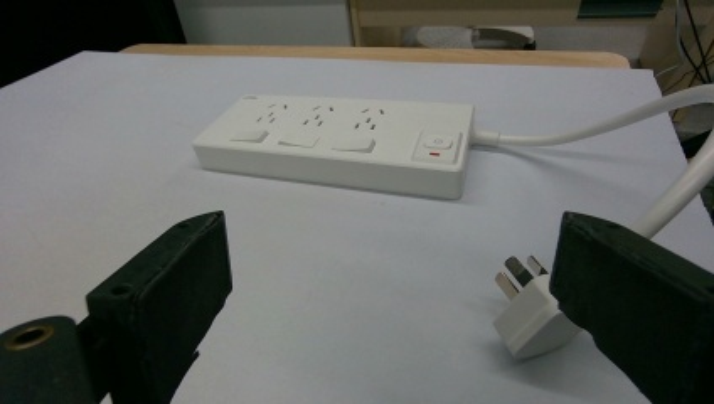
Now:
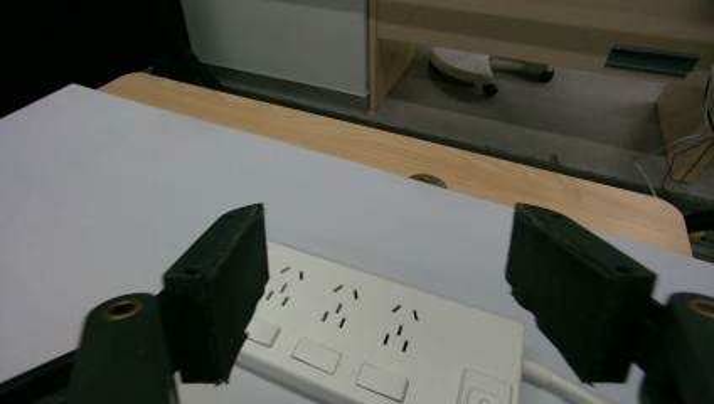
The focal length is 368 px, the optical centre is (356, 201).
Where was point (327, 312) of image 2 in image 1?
[307, 120]
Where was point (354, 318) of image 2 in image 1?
[330, 120]
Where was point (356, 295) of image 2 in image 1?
[331, 109]
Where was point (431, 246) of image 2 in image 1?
[400, 93]
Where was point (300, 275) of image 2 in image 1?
[284, 106]
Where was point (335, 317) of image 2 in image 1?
[314, 121]
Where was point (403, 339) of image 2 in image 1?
[371, 124]
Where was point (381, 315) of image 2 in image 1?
[352, 115]
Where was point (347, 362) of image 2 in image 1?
[325, 140]
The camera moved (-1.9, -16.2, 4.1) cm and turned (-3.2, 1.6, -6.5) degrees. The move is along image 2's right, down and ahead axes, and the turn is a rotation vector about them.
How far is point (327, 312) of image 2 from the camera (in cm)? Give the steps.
In image 1: (307, 120)
Lens distortion: small
Without the rotation = (307, 120) rotated by (3.2, -1.6, 6.5) degrees = (307, 92)
Disparity in y = 92 - 312 = -220 px
Pixels from centre = 92 - 201 = -109 px
Depth = (focal length * move down - pixels from centre * move ahead) / disparity = (368 * (-16.2) - (-109) * 4.1) / (-220) = (-5961.6 - (-446.9)) / (-220) = -5514.7 / (-220) = 25.1 cm
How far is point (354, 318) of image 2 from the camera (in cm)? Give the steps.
In image 1: (330, 120)
Lens distortion: small
Without the rotation = (330, 120) rotated by (3.2, -1.6, 6.5) degrees = (330, 95)
Disparity in y = 95 - 318 = -223 px
Pixels from centre = 95 - 201 = -106 px
Depth = (focal length * move down - pixels from centre * move ahead) / disparity = (368 * (-16.2) - (-106) * 4.1) / (-223) = (-5961.6 - (-434.6)) / (-223) = -5527 / (-223) = 24.8 cm
